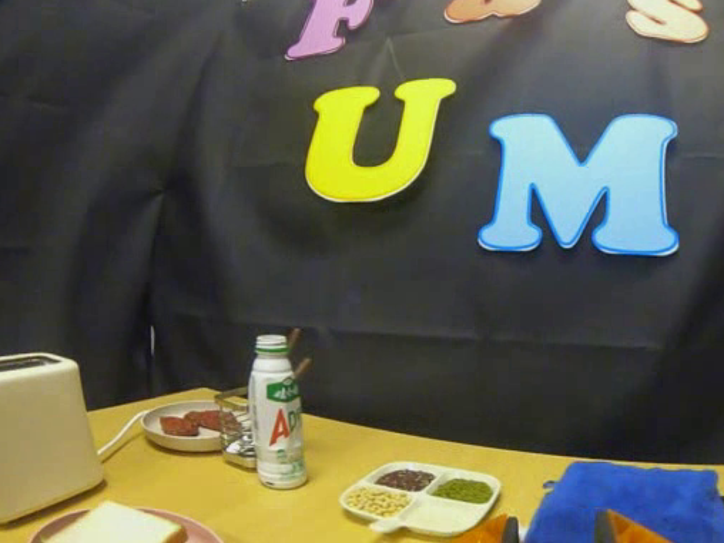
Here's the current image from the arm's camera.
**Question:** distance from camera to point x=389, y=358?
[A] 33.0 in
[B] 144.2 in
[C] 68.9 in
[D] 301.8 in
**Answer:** A

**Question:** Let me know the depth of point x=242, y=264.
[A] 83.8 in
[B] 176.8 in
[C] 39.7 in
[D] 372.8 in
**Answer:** C

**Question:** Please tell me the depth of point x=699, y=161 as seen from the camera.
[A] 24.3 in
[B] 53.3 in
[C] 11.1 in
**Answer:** A

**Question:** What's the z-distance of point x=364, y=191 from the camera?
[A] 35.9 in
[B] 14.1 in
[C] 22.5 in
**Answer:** A

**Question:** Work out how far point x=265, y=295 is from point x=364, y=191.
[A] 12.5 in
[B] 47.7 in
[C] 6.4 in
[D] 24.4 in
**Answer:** A

